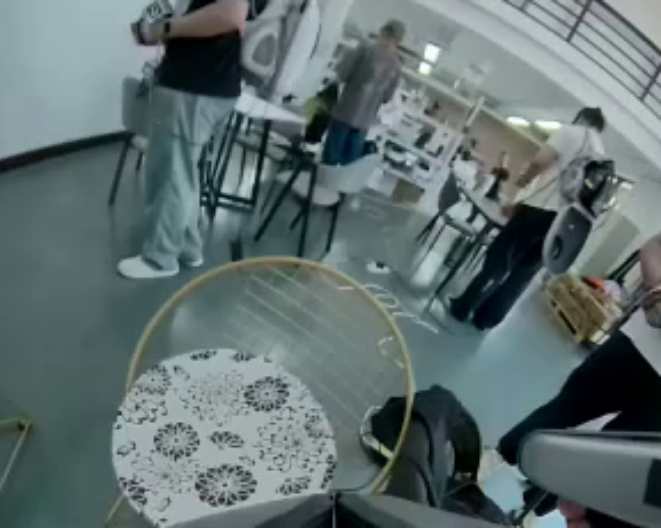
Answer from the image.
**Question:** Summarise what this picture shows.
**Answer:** Several people stand around tables and chairs in a bright indoor space with a grey floor, seen at a tilt from behind a round patterned surface and a gold-coloured hoop.

**Question:** What is the true 3D distance from the spot at (83,249) to the black T-shirt at (205,49)? Answer in a sentence.
**Answer:** distance from the spot at (83,249) to the black T-shirt at (205,49) is roughly 3.7 feet

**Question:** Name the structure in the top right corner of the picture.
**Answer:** A dark railing

**Question:** Along the viewing direction, how far away is the black T-shirt at (205,49)? Answer in a sentence.
**Answer:** Relative to the camera, the black T-shirt at (205,49) sits at a depth of 3.6 feet.

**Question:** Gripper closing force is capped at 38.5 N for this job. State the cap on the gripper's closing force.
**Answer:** 38.5 N

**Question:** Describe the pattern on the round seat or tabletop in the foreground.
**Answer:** It has black flower-like designs on a white background.

